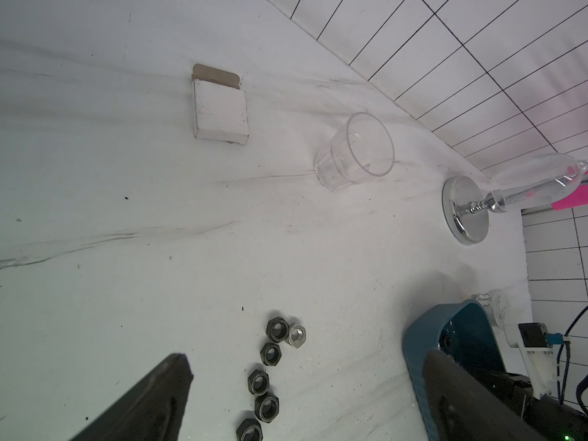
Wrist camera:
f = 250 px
The z-distance from the camera to point <339, 75> is 17.6 inches.
From the viewpoint of this photo, point <181, 167> is 11.1 inches away.
From the viewpoint of this photo, point <200, 67> is 12.0 inches away.
From point <200, 67> to point <181, 167> it is 4.8 inches.
